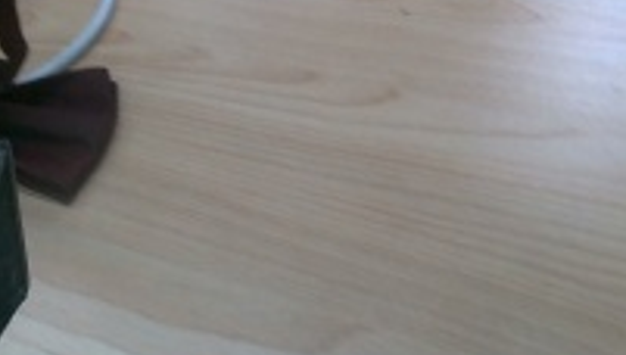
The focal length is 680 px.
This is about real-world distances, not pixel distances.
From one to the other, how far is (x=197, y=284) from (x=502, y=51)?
0.150 metres

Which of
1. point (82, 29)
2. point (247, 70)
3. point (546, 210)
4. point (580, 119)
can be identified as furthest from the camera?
point (82, 29)

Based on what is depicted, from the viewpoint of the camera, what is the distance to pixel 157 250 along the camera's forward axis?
0.715ft

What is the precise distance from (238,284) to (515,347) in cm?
8.2

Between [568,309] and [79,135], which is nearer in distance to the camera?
[568,309]

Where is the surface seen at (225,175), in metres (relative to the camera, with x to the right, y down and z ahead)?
(-0.030, -0.001, 0.236)

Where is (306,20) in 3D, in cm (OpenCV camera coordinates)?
(-0.3, -6.8, 28.6)

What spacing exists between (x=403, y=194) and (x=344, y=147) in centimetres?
2.9

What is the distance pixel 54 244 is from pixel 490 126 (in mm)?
155

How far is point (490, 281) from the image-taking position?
8.08 inches

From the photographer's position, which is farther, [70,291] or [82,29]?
[82,29]

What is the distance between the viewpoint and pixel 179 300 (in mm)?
207

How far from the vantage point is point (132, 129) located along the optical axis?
0.829 ft

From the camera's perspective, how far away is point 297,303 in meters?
0.204

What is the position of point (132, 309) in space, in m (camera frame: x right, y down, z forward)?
(-0.054, 0.040, 0.206)

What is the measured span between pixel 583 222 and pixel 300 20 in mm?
141

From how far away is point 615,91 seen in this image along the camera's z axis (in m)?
0.251

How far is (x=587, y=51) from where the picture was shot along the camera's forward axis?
0.265 m

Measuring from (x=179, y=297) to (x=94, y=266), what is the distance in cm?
3.1

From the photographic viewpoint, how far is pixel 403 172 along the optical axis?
9.14 inches

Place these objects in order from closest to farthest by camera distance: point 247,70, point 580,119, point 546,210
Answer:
point 546,210, point 580,119, point 247,70

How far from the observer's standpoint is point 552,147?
236 mm

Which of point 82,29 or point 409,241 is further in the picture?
point 82,29
